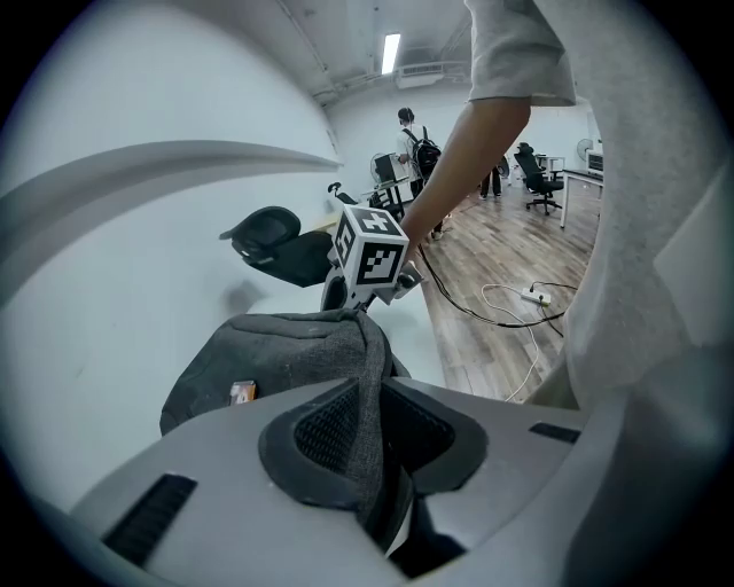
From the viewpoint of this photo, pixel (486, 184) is 252.4 centimeters away.
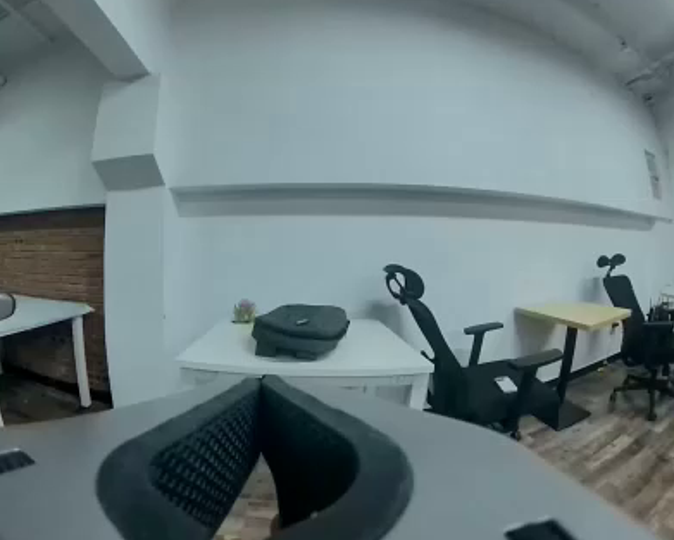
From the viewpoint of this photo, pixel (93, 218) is 124.8 centimeters away.
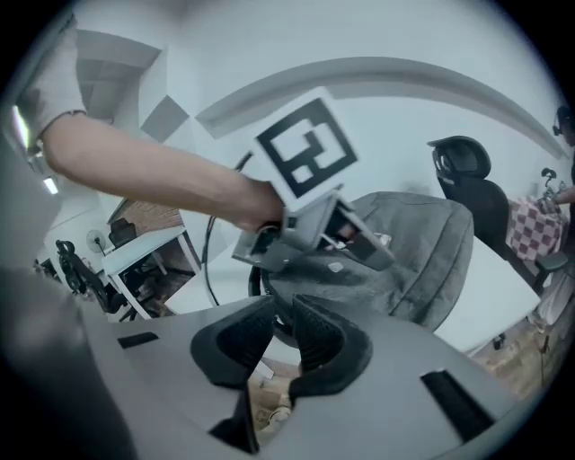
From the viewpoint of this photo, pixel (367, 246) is 12.5 centimeters away.
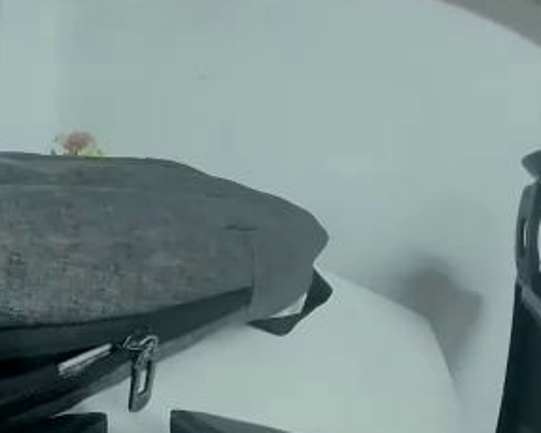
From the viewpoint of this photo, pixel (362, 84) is 61.2 centimeters away.
